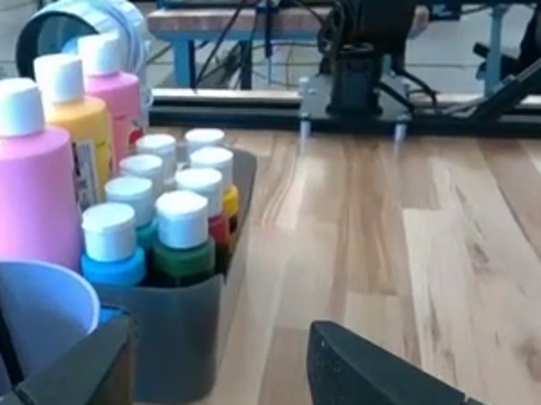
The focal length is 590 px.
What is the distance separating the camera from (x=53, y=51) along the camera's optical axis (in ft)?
1.988

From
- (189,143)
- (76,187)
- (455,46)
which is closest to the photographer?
(76,187)

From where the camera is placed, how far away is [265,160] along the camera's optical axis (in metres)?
0.655

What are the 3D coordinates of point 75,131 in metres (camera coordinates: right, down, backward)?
(-0.111, -0.041, -0.324)

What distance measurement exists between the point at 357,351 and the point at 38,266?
13.7cm

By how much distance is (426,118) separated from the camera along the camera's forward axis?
0.732 metres

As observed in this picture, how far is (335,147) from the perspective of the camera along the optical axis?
2.292 feet

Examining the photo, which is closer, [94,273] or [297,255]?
[94,273]

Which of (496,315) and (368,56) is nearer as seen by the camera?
(496,315)

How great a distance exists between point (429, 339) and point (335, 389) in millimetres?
302

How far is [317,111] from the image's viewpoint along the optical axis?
0.744 metres

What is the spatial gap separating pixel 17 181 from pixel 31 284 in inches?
3.81

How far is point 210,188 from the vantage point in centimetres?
33.0

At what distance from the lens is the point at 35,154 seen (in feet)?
0.890

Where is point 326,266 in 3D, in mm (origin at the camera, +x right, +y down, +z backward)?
(40, 49, -452)

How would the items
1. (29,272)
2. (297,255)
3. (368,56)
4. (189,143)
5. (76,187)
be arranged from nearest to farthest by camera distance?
(29,272) < (76,187) < (189,143) < (297,255) < (368,56)

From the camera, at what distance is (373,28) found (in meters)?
0.672

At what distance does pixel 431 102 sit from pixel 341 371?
712mm

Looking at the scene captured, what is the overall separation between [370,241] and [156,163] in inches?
8.17

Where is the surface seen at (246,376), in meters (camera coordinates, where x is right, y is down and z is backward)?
(-0.014, 0.101, -0.334)

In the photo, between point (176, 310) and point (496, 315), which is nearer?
point (176, 310)

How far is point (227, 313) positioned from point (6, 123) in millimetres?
164

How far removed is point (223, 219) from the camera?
0.342 metres
